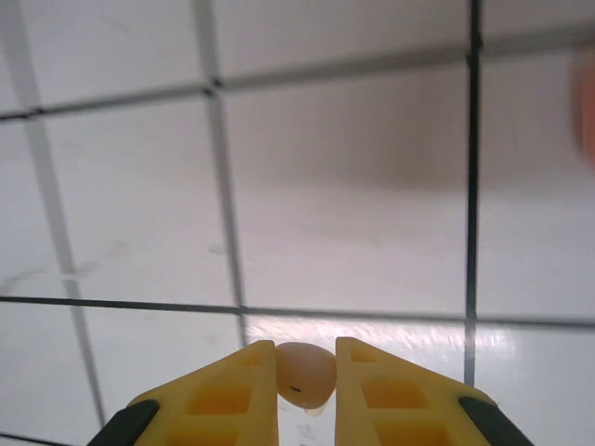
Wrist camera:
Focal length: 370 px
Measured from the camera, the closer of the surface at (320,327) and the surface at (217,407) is the surface at (217,407).
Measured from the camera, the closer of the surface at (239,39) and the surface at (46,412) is the surface at (239,39).
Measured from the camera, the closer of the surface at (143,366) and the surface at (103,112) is the surface at (103,112).
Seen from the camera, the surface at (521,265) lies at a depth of 136 mm.
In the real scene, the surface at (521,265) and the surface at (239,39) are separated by 139 mm, point to point.
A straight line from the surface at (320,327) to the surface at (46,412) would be 194 mm long.
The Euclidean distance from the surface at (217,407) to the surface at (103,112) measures 151 mm.
